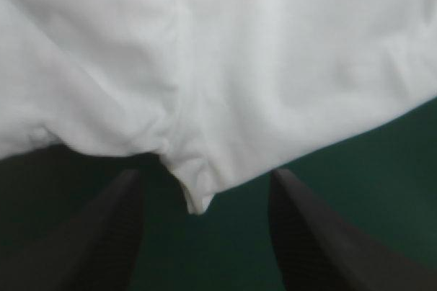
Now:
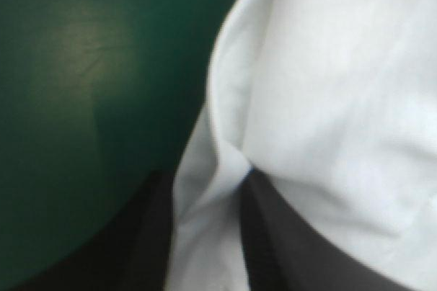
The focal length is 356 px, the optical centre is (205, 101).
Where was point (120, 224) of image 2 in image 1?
on the gripper
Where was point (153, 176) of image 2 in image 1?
on the gripper
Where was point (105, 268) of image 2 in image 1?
on the gripper
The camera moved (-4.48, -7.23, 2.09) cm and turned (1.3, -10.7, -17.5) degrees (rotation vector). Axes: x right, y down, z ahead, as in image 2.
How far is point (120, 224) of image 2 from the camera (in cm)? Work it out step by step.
Match in image 1: it moves with the camera, so can't triangulate
Depth ≈ 8.3 cm
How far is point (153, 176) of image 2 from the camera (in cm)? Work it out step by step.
Match in image 1: it moves with the camera, so can't triangulate
Depth ≈ 10.8 cm
